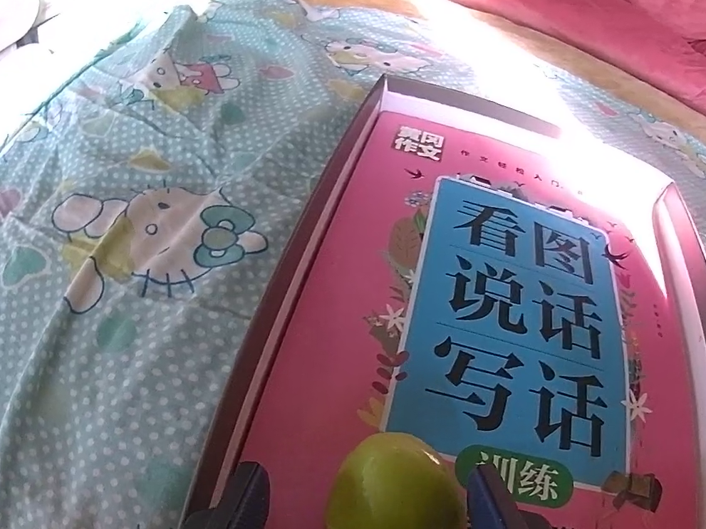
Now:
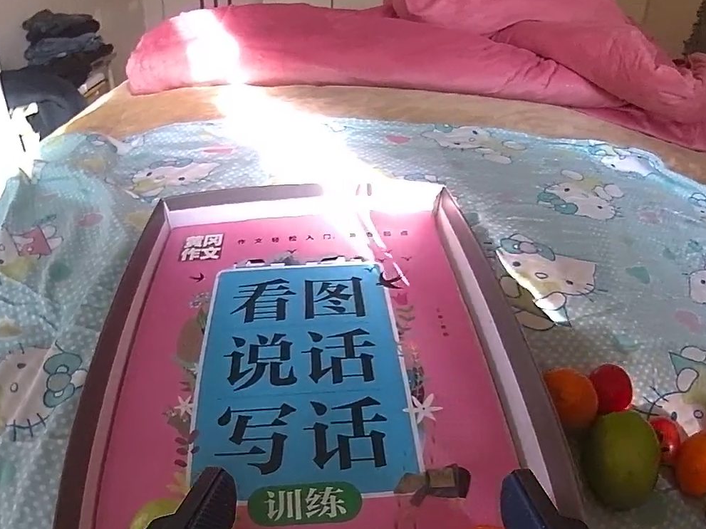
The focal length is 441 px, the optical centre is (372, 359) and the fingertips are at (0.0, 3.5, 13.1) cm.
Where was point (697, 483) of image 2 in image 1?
out of view
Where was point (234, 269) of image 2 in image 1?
[458, 180]
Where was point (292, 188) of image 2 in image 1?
[522, 116]
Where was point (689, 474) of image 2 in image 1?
out of view
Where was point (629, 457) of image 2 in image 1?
out of view
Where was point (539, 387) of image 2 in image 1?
out of view
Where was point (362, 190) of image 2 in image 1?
[591, 149]
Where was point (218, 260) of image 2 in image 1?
[438, 163]
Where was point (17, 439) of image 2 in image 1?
[147, 295]
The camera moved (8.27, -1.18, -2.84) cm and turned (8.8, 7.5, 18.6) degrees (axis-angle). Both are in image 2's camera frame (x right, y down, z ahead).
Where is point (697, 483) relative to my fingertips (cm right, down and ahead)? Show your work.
In image 1: out of view, so can't triangulate
Estimated depth ≈ 19.5 cm
Right of the camera ≈ 18.7 cm
Down from the camera ≈ 7.1 cm
From the fingertips = (right, down, depth) - fingertips = (18.7, 7.1, 19.5) - (0.0, 3.5, 13.1) = (18.7, 3.6, 6.4) cm
Is that point where the fingertips would close? no
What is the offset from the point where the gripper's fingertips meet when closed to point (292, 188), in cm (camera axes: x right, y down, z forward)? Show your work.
In image 1: (522, 116)
Lens distortion: too large to triangulate
Estimated depth ≈ 31.4 cm
Right of the camera ≈ -6.1 cm
Down from the camera ≈ -13.0 cm
From the fingertips = (right, down, depth) - fingertips = (-6.1, -13.0, 31.4) - (0.0, 3.5, 13.1) = (-6.1, -16.5, 18.3) cm
Is that point where the fingertips would close? no
